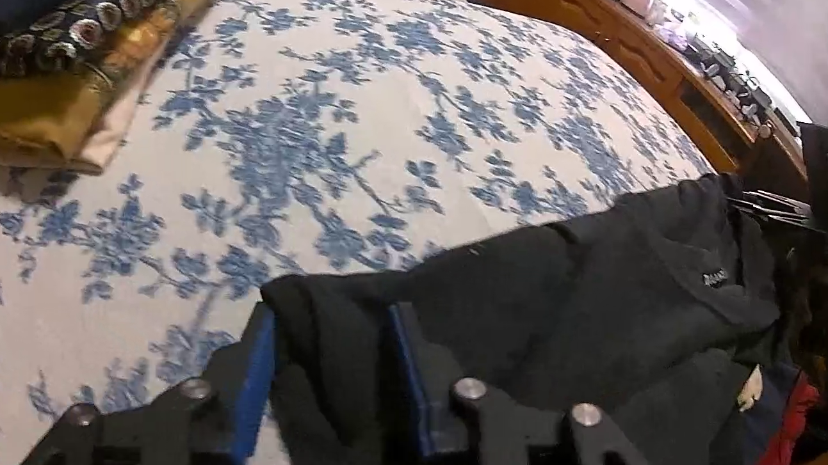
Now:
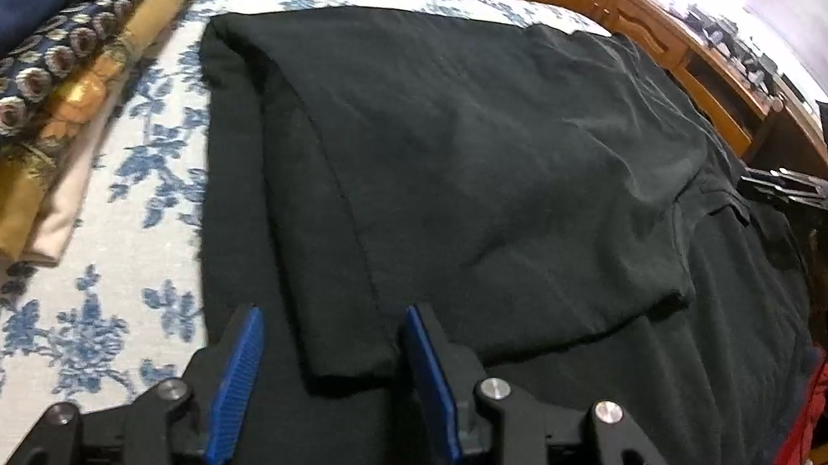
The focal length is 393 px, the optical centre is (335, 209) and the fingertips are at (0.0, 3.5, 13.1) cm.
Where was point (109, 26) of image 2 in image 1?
out of view
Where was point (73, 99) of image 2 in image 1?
[132, 39]
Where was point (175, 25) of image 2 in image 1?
[211, 3]
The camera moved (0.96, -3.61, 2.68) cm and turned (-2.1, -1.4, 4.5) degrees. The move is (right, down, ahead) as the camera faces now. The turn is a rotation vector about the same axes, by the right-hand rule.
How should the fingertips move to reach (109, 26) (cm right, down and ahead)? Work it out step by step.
Same point in image 1: out of view, so can't triangulate
Estimated depth ≈ 15.6 cm
Right of the camera ≈ -11.2 cm
Down from the camera ≈ -9.1 cm
Offset = (right, down, depth) - fingertips = (-11.2, -9.1, 15.6) - (0.0, 3.5, 13.1) = (-11.2, -12.6, 2.5) cm
Would closing now pinch that exact spot? no
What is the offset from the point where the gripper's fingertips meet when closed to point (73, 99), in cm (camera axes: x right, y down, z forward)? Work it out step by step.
Same point in image 1: (132, 39)
Lens distortion: too large to triangulate
Estimated depth ≈ 13.9 cm
Right of the camera ≈ -11.5 cm
Down from the camera ≈ -4.8 cm
Offset = (right, down, depth) - fingertips = (-11.5, -4.8, 13.9) - (0.0, 3.5, 13.1) = (-11.5, -8.3, 0.8) cm
Would closing now pinch that exact spot? no
